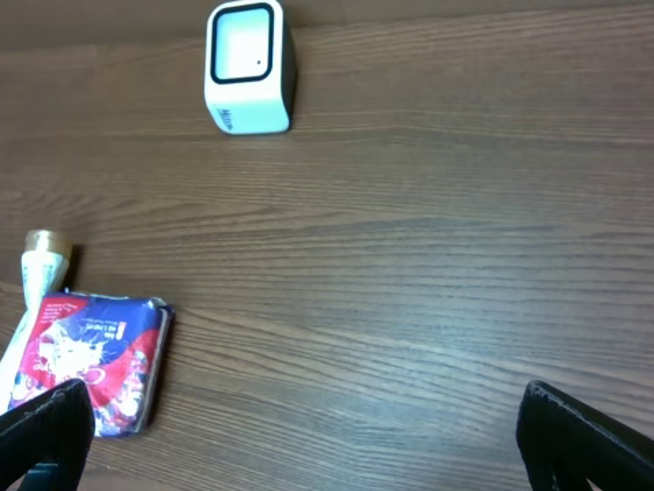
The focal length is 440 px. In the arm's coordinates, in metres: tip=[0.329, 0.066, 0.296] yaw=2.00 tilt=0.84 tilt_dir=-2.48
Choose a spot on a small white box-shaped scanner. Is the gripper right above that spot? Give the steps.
Small white box-shaped scanner: at (250, 75)
Going straight down, the gripper lands at: (393, 416)
Offset right in the image ≈ -0.122 m
Offset up in the image ≈ 0.334 m
Image right, in the arm's axes = (cos(yaw), sin(yaw)) = (cos(2.00), sin(2.00)) = (-0.416, 0.909)
Image up, in the arm's axes = (-sin(yaw), cos(yaw)) = (-0.909, -0.416)
Move = offset right × image right + offset up × image up = -0.122 × (-0.416, 0.909) + 0.334 × (-0.909, -0.416) = (-0.253, -0.250) m
Target = tip + move = (0.329, 0.066) + (-0.253, -0.250) = (0.076, -0.184) m
Distance to move = √((-0.253)² + (-0.250)²) = 0.356 m
Lined up (within 0.02 m)? 0.356 ≥ 0.02, so no
